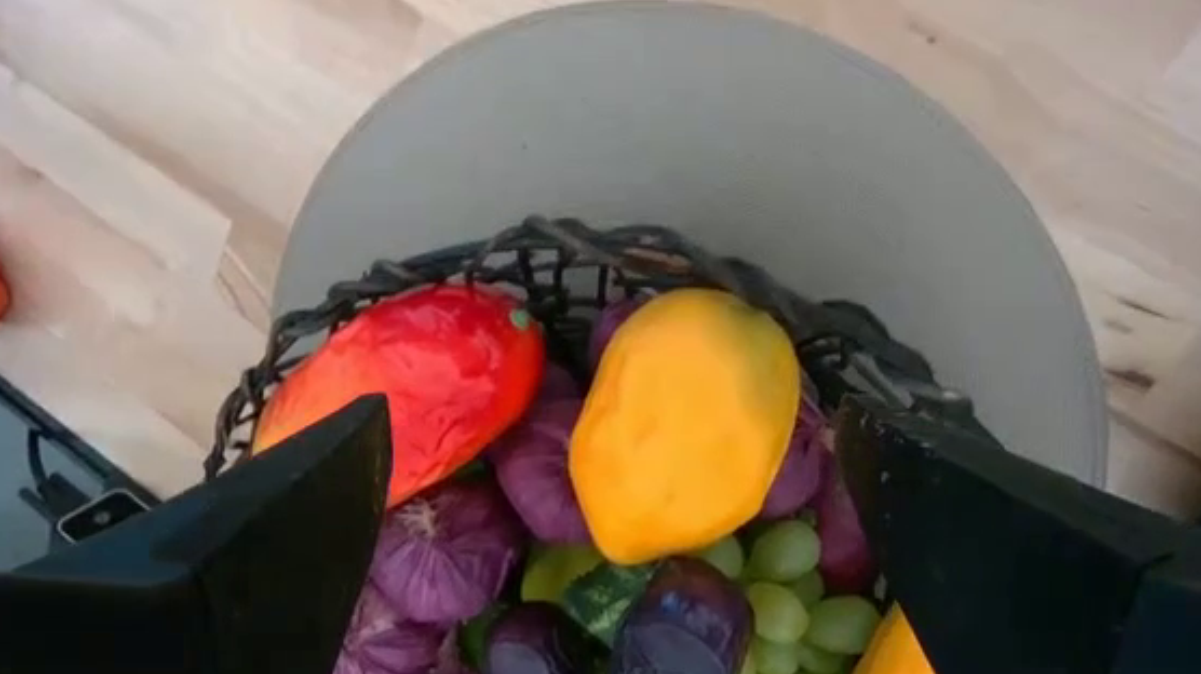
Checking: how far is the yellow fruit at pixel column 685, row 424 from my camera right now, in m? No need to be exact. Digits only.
0.17
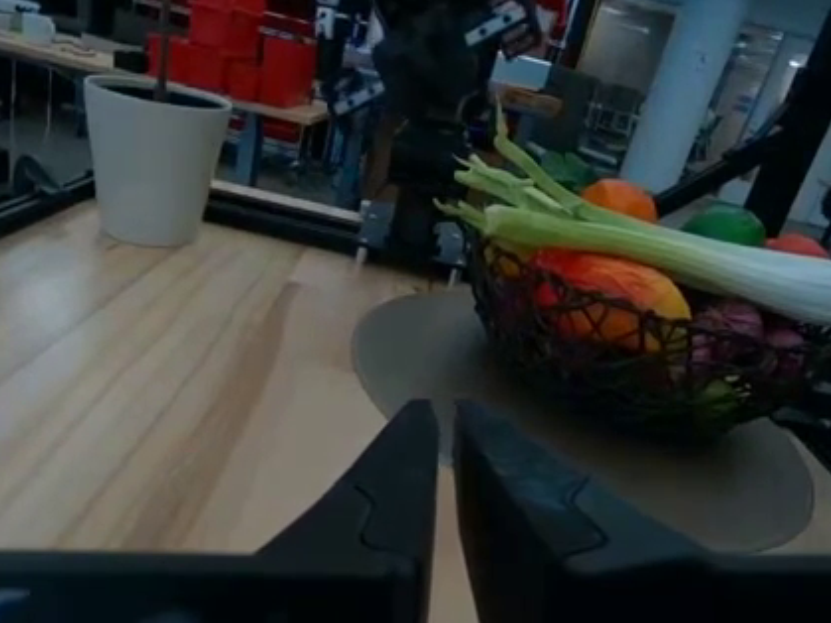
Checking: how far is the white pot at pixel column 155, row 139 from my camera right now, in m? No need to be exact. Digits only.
0.57
